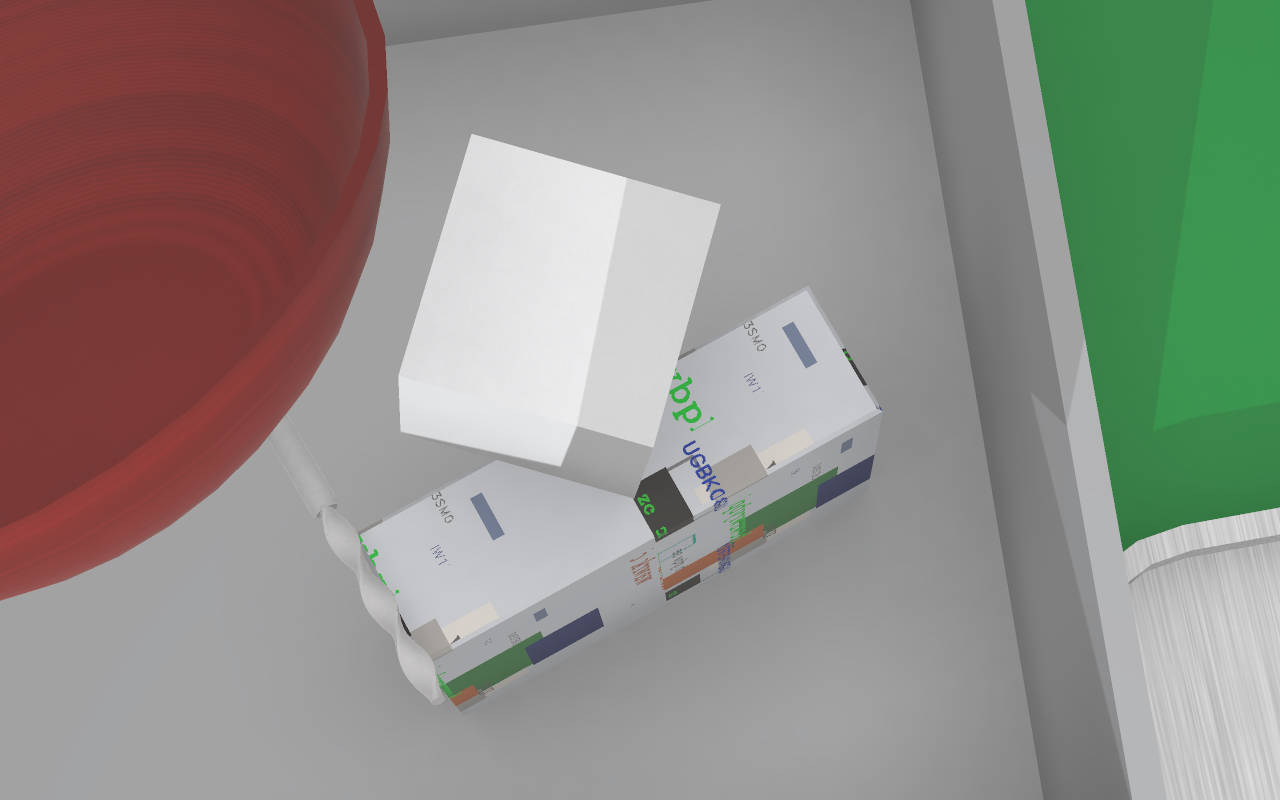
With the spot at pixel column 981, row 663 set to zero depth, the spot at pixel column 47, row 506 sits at -17 cm.
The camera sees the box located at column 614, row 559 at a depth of 49 cm.
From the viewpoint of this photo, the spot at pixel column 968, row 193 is 53 cm away.
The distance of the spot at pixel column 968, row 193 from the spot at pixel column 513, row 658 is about 12 cm.
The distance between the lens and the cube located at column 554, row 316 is 45 cm.
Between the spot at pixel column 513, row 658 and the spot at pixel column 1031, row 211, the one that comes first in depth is the spot at pixel column 1031, row 211.
